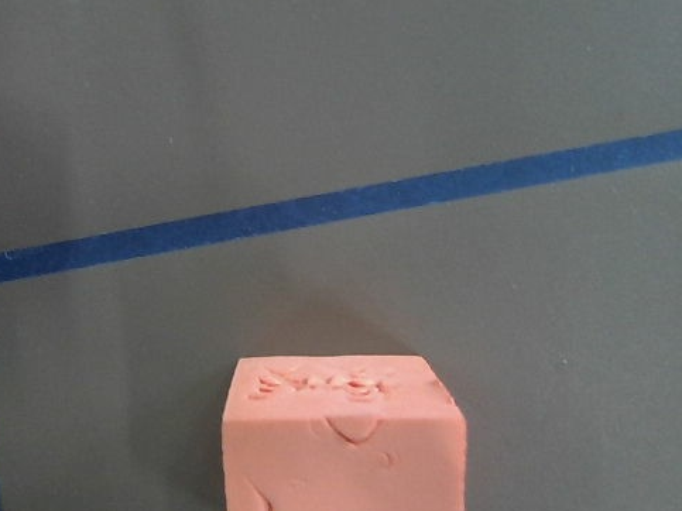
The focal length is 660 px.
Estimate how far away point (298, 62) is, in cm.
21.1
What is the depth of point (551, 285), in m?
0.217
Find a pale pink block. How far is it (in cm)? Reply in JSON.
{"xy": [346, 448], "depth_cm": 16.0}
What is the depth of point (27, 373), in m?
0.218
